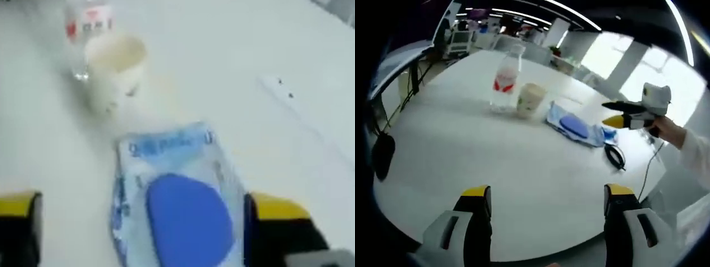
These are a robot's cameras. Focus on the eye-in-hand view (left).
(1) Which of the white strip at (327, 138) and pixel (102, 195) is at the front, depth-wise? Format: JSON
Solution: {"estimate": "pixel (102, 195)"}
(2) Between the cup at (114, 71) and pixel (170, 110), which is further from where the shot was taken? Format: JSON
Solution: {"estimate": "pixel (170, 110)"}
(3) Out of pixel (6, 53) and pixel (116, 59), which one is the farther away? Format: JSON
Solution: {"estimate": "pixel (6, 53)"}
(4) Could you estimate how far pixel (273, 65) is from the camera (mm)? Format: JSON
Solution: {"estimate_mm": 452}
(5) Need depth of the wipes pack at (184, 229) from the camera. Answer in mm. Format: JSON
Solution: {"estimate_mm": 232}
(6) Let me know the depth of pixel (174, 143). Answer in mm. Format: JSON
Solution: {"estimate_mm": 280}
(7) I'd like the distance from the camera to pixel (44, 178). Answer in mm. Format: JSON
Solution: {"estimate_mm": 244}
